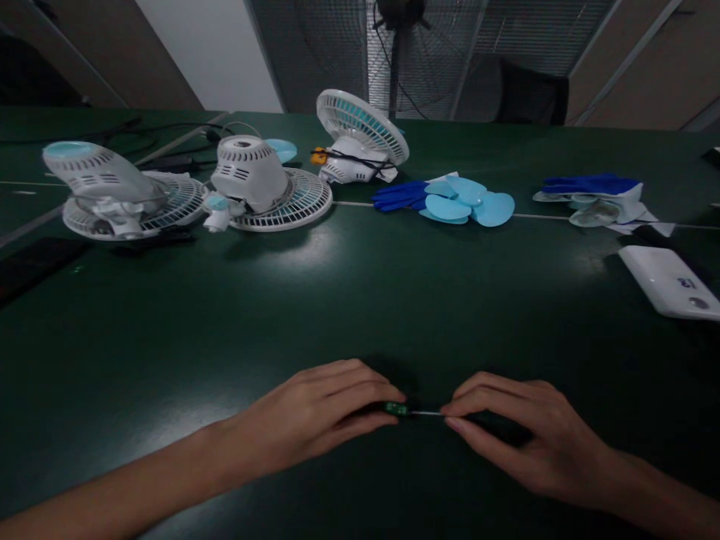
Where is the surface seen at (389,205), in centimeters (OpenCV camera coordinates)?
(5.9, -17.1, 44.9)

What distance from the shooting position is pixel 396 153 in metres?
0.46

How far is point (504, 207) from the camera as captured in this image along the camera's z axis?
1.347ft

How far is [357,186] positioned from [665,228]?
0.61 meters

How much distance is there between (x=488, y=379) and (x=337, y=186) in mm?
526

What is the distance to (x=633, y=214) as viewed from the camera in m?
0.40

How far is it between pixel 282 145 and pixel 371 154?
0.985 feet

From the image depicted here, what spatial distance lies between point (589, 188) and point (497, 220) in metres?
0.22

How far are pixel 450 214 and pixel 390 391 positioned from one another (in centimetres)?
36.3

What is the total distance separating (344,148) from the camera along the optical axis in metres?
0.46

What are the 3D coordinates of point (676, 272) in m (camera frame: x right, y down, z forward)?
(0.467, 0.005, 0.303)

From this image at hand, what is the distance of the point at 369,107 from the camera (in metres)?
0.37

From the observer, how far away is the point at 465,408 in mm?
202

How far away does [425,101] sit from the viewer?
1.20m

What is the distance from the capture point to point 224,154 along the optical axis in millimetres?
347

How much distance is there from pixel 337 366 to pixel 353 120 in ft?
1.64

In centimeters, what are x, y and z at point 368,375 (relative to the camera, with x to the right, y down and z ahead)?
(0.8, 12.5, 21.6)

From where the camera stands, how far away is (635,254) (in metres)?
0.33
